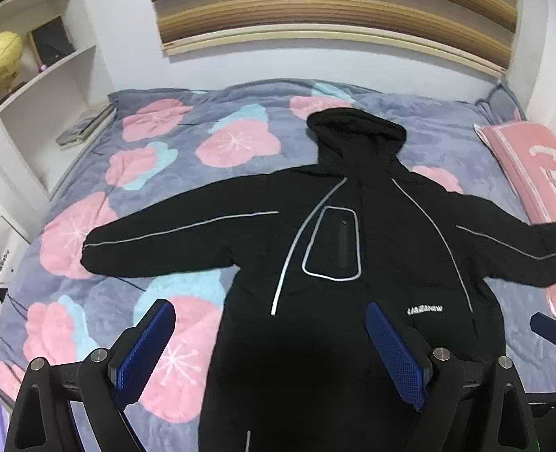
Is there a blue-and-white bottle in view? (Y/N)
N
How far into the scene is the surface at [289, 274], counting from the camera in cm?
46.7
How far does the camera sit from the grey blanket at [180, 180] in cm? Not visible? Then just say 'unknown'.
64.1
